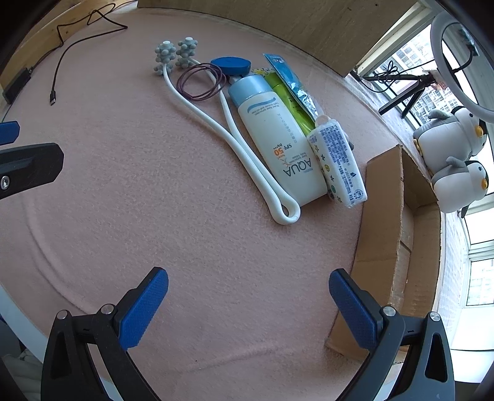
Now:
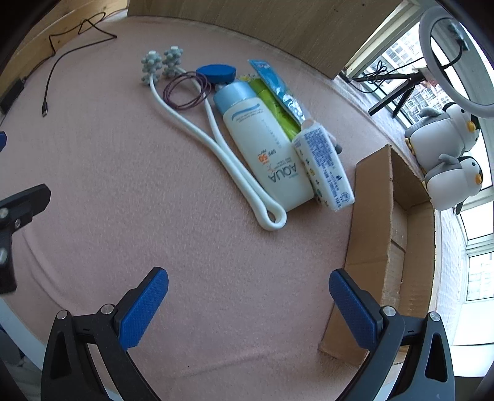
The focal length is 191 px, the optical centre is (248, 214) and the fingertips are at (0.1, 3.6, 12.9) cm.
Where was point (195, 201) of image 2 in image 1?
[208, 193]
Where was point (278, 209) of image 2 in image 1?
[292, 203]
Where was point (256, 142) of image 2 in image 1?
[272, 135]
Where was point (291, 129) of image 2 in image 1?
[305, 124]
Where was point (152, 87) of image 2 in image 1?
[166, 77]
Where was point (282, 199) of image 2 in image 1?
[296, 193]
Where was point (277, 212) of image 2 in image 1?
[291, 206]
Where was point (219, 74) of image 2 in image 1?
[234, 67]
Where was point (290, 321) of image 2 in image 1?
[299, 316]
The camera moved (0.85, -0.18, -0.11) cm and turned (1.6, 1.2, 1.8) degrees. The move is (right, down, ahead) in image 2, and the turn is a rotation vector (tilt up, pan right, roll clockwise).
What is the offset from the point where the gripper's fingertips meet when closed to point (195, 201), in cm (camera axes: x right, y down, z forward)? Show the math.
Same point in image 1: (208, 193)
Lens distortion: small
Corrected for the turn = (208, 193) rotated by (-1.6, -1.2, -1.8) degrees = (203, 200)
Disparity in x = 203 - 195 = 8 px, too small to triangulate
Estimated depth: about 15.7 cm
Right of the camera: about -4.5 cm
Down from the camera: about -1.0 cm
From the fingertips = (right, down, depth) - fingertips = (-4.5, -1.0, 15.7) - (0.1, 3.6, 12.9) = (-4.6, -4.6, 2.8) cm
Between the fingers? no
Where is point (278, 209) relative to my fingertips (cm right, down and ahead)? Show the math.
Same point in image 1: (292, 203)
Lens distortion: small
Corrected for the turn = (292, 203) rotated by (-1.6, -1.2, -1.8) degrees = (287, 207)
Disparity in x = 287 - 278 = 9 px, too small to triangulate
Estimated depth: about 16.7 cm
Right of the camera = (x - centre x) * depth / focal length = (278 - 248) * 16.7 / 191 = 2.6 cm
Down from the camera = (y - centre y) * depth / focal length = (209 - 214) * 16.7 / 191 = -0.4 cm
From the fingertips = (right, down, depth) - fingertips = (2.6, -0.4, 16.7) - (0.1, 3.6, 12.9) = (2.5, -4.0, 3.8) cm
Between the fingers? no
